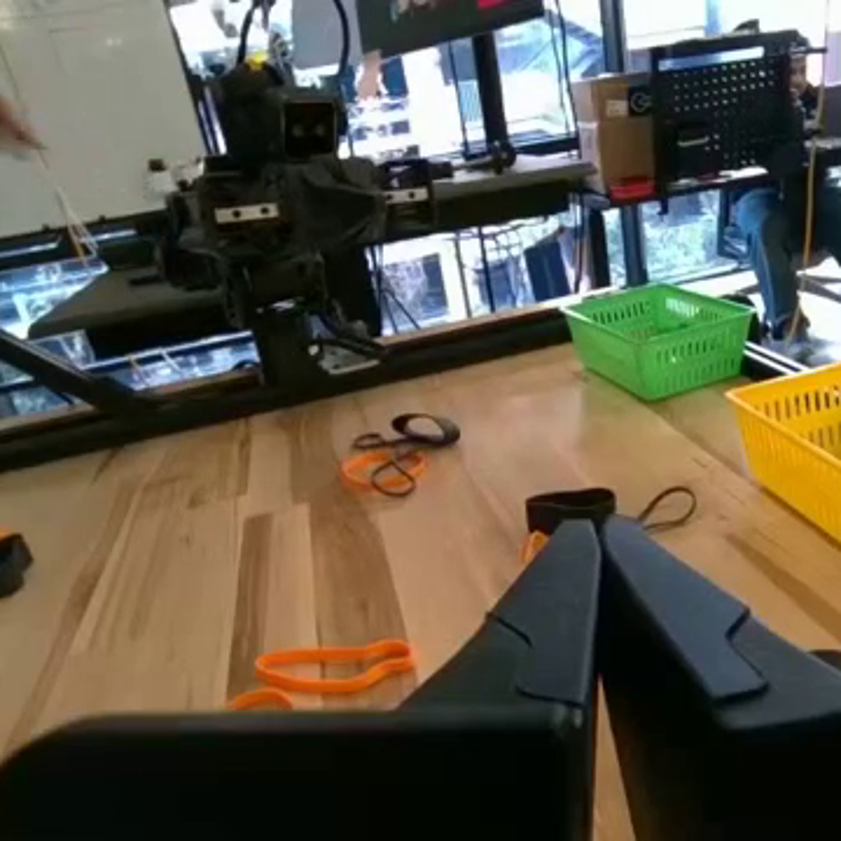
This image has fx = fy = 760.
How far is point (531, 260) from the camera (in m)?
3.103
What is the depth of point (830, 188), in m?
2.758
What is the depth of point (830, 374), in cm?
47.0
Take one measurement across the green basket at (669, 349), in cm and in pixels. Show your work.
True span ≈ 15.4 cm
Opposite edges: (579, 359), (748, 321)
Span in the image = sqrt((748 - 579)^2 + (359 - 321)^2) = 173 px
